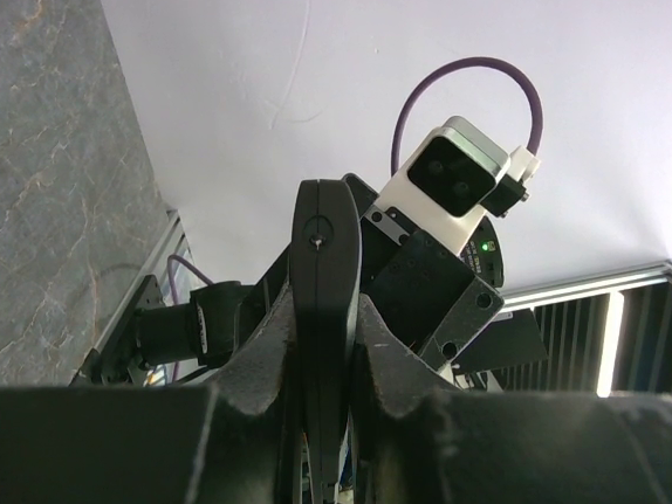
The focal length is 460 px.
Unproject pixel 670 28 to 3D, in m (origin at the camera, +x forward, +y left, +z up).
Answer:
(0.719, -0.535, 0.358)

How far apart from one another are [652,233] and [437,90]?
531 mm

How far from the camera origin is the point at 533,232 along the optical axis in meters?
0.86

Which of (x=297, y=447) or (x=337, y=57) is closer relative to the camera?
(x=297, y=447)

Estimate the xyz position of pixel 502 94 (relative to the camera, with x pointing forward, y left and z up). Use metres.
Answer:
(0.748, -0.275, 0.261)

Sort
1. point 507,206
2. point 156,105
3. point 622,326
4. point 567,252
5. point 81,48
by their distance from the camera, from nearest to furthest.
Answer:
point 507,206 < point 81,48 < point 156,105 < point 567,252 < point 622,326

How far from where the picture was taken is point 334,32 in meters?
0.68

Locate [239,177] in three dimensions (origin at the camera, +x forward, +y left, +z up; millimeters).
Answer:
(755, 159, 124)

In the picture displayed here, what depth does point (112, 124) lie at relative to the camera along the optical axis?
22.05 inches

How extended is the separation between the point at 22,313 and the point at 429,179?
0.30 meters

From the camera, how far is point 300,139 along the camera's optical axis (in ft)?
2.44

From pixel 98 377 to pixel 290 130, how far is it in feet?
1.53

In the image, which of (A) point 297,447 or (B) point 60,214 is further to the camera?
(B) point 60,214

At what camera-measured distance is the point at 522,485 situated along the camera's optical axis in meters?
0.03

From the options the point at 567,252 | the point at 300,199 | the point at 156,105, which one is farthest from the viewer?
the point at 567,252

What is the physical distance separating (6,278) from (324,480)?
311mm

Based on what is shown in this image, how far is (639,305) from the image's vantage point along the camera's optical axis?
100.01 inches

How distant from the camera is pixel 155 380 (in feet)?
1.78

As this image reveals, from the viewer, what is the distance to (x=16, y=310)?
0.33 m

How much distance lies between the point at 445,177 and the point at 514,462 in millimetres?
233

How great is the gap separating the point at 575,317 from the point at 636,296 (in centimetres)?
63.1

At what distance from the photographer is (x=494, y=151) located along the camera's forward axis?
0.24 meters

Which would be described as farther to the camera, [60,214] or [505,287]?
[505,287]
